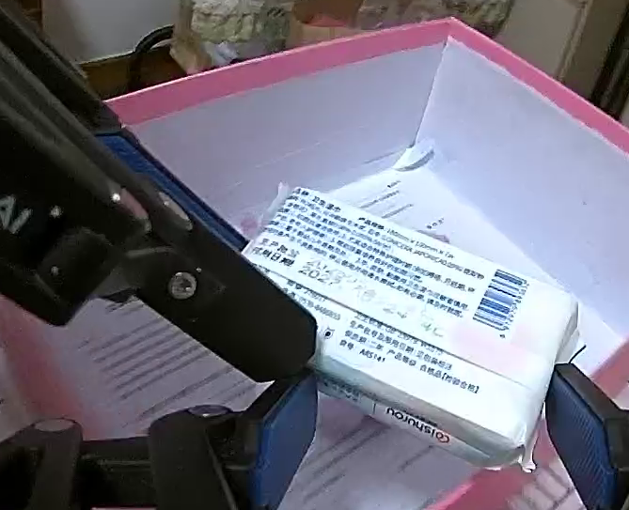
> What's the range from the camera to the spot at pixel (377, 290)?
It's roughly 15.1 cm from the lens.
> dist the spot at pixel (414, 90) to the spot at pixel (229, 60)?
~96.4 cm
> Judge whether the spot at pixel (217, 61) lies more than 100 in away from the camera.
No
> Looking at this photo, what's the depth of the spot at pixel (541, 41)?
About 120.1 cm from the camera.
